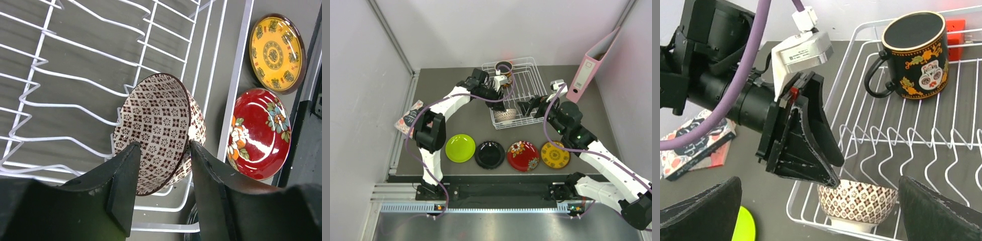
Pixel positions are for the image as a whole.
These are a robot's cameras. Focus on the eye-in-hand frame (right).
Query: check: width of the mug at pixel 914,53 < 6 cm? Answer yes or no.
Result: no
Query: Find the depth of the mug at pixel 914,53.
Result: approximately 16.6 in
